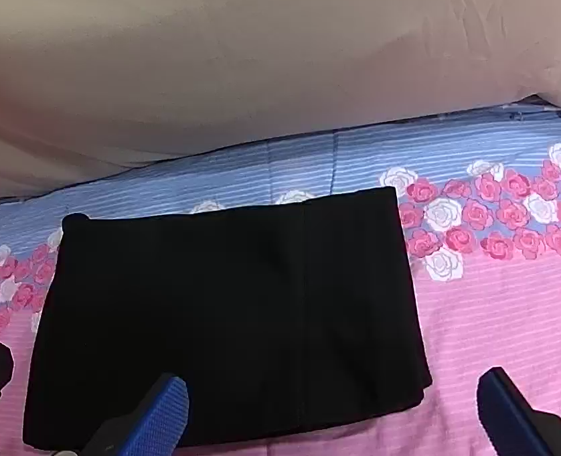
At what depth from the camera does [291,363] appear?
244 mm

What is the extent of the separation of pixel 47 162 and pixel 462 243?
0.466 m

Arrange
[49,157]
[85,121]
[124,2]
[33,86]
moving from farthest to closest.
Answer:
[49,157], [85,121], [33,86], [124,2]

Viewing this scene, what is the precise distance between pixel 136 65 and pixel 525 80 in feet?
1.150

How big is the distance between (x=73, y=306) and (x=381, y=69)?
321 mm

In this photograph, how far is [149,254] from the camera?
332 millimetres

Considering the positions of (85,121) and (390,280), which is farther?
(85,121)

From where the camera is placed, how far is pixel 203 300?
0.292 m

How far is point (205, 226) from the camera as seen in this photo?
335 mm

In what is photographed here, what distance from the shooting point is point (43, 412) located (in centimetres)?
26.1

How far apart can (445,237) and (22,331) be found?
424mm

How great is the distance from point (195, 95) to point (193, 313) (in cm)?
17.0

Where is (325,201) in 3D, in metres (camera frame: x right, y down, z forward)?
(0.034, -0.021, 0.314)

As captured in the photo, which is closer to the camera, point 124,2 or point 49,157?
point 124,2

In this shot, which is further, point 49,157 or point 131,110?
point 49,157

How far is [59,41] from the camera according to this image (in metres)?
0.255

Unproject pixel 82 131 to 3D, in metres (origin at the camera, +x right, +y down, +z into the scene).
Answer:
(-0.198, -0.097, 0.368)

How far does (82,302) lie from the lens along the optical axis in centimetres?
31.8

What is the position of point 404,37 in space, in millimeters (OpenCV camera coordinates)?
(89, -146, 277)

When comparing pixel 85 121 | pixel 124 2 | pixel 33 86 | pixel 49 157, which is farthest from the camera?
pixel 49 157

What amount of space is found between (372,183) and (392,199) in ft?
0.331

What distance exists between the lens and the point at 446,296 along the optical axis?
300 mm

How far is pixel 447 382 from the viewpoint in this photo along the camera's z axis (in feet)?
0.832
